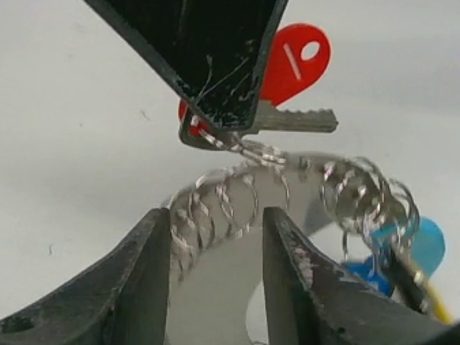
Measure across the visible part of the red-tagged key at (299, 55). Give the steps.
Physical span ≈ 2.2 cm
Edge pixels: (289, 98), (307, 25)
Span in the image = sqrt((307 - 289)^2 + (98 - 25)^2) = 75 px
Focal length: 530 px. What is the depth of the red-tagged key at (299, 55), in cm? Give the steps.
Depth = focal length * physical span / span in the image = 530 * 2.2 / 75 = 15.5 cm
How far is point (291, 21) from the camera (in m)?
0.493
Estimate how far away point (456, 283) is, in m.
0.295
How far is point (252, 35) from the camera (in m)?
0.132
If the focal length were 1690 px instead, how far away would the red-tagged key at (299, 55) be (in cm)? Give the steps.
Depth = focal length * physical span / span in the image = 1690 * 2.2 / 75 = 49.6 cm
